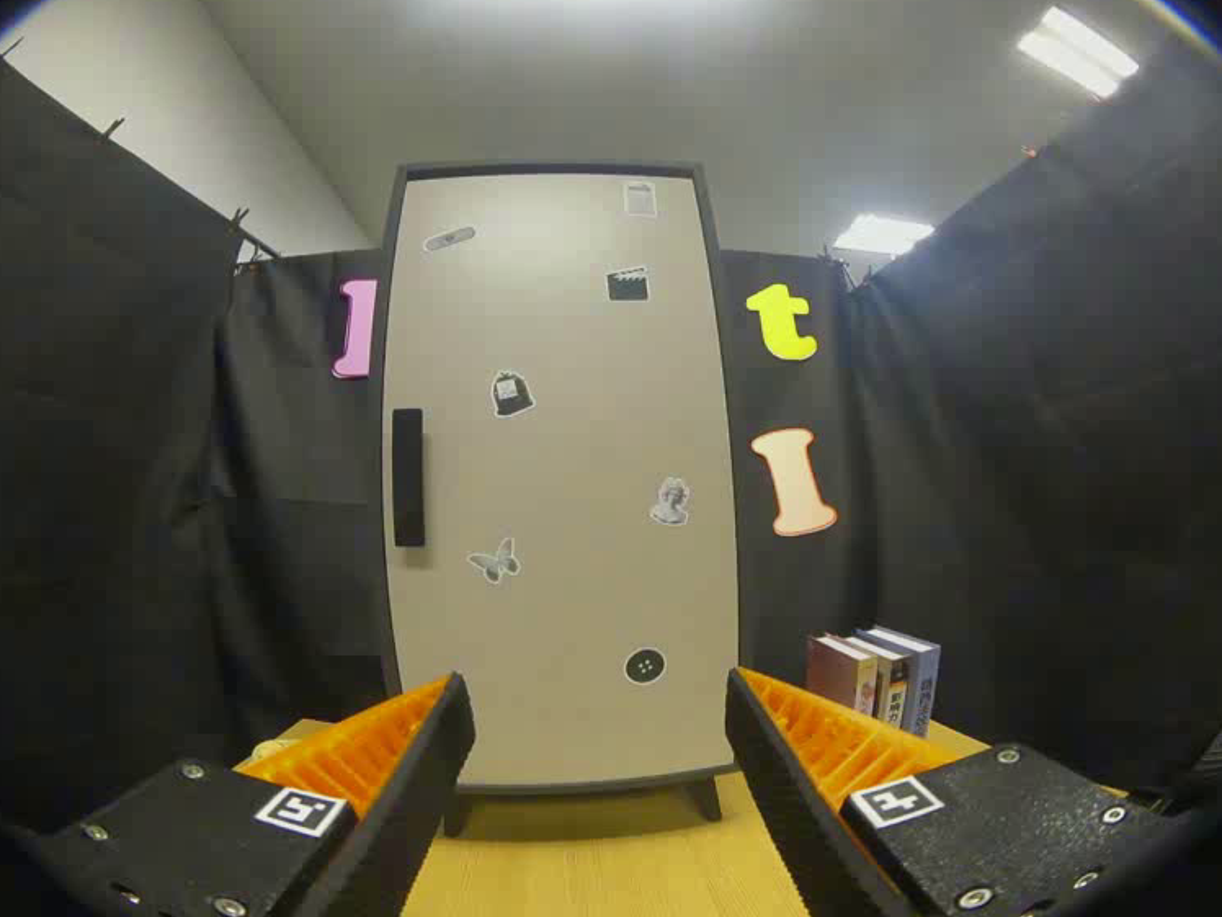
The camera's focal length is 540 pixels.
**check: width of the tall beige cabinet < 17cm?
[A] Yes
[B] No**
B

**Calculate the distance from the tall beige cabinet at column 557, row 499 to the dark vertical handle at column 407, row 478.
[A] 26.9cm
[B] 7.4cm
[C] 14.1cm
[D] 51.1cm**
C

